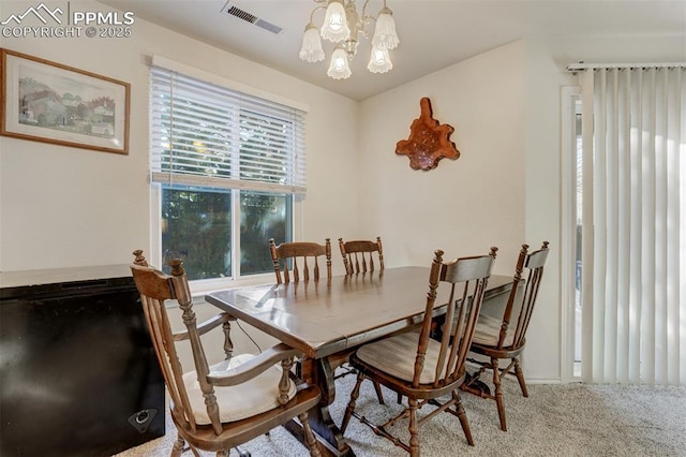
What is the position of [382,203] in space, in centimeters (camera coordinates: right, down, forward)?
(41, -26, 319)

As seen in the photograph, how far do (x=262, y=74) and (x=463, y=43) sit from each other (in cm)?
162

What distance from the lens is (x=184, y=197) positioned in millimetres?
2279

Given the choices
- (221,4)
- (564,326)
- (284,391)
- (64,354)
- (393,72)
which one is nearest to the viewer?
(284,391)

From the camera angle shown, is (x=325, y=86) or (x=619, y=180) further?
(x=325, y=86)

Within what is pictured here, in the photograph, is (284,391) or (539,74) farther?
(539,74)

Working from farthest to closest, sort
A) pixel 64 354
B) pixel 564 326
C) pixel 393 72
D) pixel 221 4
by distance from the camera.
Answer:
1. pixel 393 72
2. pixel 564 326
3. pixel 221 4
4. pixel 64 354

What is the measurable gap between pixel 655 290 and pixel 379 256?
189 centimetres

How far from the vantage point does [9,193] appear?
5.24 feet

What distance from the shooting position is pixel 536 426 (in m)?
1.72

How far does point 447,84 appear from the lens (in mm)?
2648

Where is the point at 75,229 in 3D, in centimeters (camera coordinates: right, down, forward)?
(-156, 0, 178)

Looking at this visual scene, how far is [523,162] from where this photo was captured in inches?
87.8

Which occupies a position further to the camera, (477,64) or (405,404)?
(477,64)

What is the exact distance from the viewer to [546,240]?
87.1 inches

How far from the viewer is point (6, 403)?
1242 mm

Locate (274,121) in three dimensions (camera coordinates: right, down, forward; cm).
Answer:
(-60, -95, 271)

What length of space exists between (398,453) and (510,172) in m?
1.98

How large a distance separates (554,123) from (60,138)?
3180 mm

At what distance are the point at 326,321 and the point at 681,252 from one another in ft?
8.17

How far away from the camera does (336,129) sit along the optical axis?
3.20m

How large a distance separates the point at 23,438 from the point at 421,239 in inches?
107

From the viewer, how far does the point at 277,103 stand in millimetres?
2682
